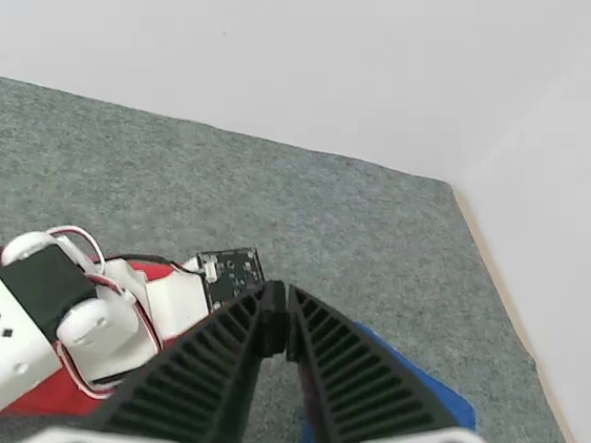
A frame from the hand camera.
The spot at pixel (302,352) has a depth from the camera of 11.2 centimetres.
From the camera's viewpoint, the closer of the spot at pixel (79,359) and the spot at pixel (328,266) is the spot at pixel (79,359).
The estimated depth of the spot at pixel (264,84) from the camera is 58.0 centimetres.
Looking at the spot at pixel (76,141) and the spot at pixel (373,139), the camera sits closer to the spot at pixel (76,141).
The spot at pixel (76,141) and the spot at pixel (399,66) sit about 38.1 centimetres from each other.
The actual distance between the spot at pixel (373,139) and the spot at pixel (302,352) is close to 57.5 centimetres.
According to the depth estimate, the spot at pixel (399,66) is 57.5 centimetres from the camera.
